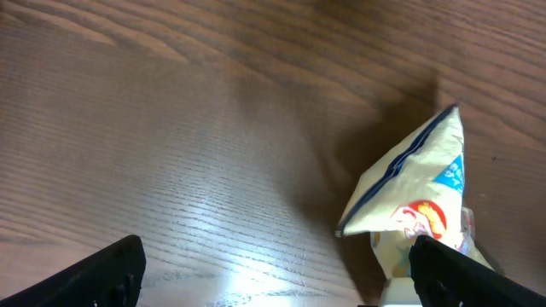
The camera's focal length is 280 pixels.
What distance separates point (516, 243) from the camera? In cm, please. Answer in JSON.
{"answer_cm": 26.8}

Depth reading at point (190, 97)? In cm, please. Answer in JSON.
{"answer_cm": 23.7}

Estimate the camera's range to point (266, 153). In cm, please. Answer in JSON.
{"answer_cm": 24.6}

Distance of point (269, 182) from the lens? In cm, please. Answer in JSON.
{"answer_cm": 24.9}

